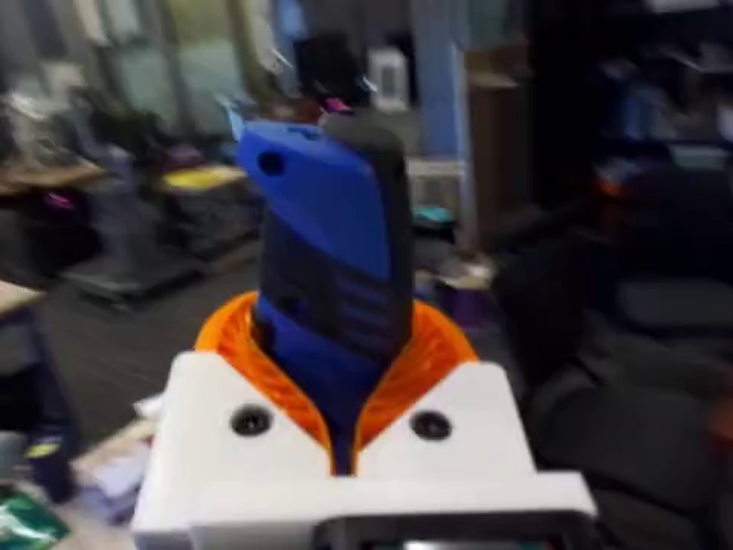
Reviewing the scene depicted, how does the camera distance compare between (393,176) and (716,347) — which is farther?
(716,347)

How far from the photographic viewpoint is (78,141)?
13.787 ft

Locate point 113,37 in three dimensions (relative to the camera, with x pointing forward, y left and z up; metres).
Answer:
(4.743, 2.229, 2.099)

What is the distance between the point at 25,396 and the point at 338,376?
2.337 meters

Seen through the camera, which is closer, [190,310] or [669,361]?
[669,361]

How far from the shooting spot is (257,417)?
0.129 metres

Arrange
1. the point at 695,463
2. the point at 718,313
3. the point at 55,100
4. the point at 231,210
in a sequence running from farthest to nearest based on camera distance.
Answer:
the point at 55,100, the point at 231,210, the point at 718,313, the point at 695,463

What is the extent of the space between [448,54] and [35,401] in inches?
116.79

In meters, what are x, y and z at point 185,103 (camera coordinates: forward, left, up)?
(4.842, 1.611, 1.531)

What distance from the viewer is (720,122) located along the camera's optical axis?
3372mm

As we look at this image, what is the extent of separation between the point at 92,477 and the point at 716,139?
12.156 ft

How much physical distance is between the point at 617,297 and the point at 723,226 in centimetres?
47.1

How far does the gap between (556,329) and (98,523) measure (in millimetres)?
1224

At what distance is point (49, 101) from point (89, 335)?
2.849 m

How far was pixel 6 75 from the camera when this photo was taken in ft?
16.953

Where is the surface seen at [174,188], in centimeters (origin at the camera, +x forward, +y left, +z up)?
(383.6, 135.0, 60.9)

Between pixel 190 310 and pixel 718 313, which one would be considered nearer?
pixel 718 313

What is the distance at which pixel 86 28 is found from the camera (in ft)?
15.472

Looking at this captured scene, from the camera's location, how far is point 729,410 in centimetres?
110.1

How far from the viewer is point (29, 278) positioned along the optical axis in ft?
15.065

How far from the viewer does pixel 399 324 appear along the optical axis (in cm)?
16.2

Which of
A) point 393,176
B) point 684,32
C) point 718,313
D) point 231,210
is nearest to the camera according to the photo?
point 393,176

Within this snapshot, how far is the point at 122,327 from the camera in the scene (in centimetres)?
349.9
